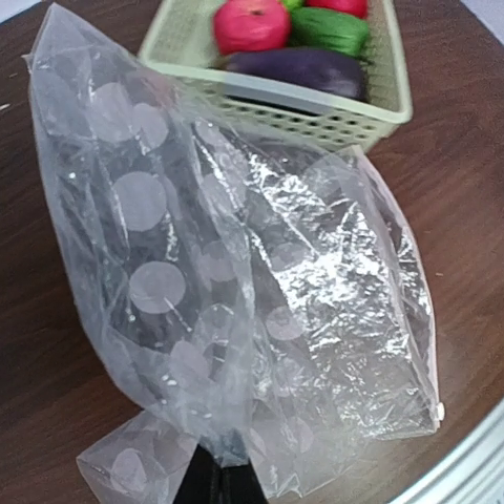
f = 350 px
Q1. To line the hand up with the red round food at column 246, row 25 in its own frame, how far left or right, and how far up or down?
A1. Shift 2cm right and 17cm up.

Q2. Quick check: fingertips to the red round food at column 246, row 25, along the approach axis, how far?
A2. 27cm along the approach axis.

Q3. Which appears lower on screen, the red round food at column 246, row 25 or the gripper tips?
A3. In the photo, the gripper tips appear lower than the red round food at column 246, row 25.

